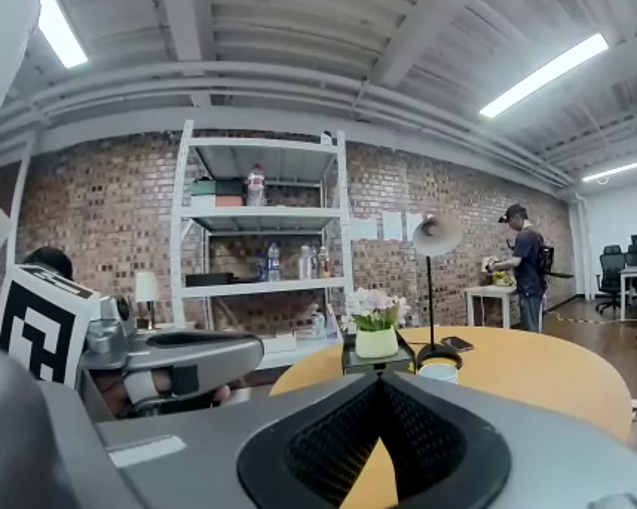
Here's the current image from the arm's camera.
### Which of the point at (328, 175) and the point at (270, 152) is at the greater distance from the camera?
The point at (328, 175)

### How far is the spot at (437, 368) from me, looking through this camera in m?
0.36 metres

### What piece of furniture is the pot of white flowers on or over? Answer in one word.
Table

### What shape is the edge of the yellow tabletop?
The edge of the yellow tabletop is curved and rounded.

### Let me check the distance from the point at (581, 331) to the point at (563, 300). I need it in m.
1.86 metres

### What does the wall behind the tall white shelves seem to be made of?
The wall seems to be made of bricks.

